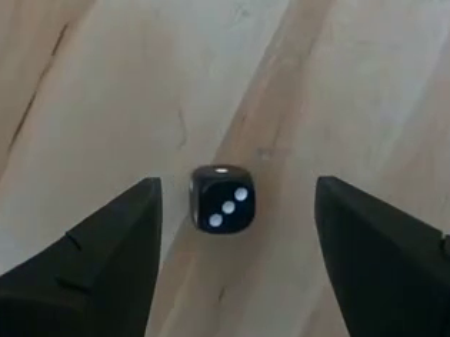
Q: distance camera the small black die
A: 10.9 centimeters.
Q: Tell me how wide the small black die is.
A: 1.5 centimeters.
